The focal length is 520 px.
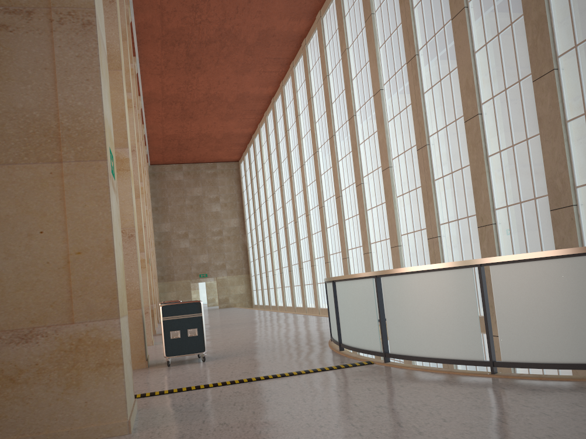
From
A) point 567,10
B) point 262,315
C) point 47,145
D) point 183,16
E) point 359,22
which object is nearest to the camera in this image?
point 47,145

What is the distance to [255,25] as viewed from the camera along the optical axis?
31.6 metres

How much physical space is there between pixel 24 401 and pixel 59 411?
1.37 feet

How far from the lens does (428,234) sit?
1990 centimetres

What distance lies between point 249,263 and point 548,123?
49329 millimetres

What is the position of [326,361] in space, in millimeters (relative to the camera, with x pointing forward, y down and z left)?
(10709, 2991, -701)

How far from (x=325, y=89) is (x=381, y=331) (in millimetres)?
22996

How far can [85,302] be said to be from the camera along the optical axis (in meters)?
6.48

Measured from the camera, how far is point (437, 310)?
848 centimetres

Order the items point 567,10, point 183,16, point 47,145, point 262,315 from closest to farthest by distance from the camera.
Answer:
point 47,145 < point 567,10 < point 183,16 < point 262,315

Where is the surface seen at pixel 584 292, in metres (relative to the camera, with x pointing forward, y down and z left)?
(6.89, 0.98, -3.91)

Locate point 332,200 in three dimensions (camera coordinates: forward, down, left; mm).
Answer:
(30936, -1118, -2368)

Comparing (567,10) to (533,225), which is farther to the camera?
(533,225)

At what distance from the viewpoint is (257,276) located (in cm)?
5711

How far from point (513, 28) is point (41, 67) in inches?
511

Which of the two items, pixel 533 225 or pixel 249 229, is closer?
pixel 533 225

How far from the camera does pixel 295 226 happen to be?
39152 millimetres

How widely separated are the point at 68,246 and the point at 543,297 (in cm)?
645

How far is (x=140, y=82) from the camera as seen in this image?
37.5 metres

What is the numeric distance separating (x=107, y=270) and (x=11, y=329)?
52.1 inches

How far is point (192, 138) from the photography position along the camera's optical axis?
51881 millimetres

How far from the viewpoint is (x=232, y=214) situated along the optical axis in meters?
61.9

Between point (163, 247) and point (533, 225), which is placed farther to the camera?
point (163, 247)
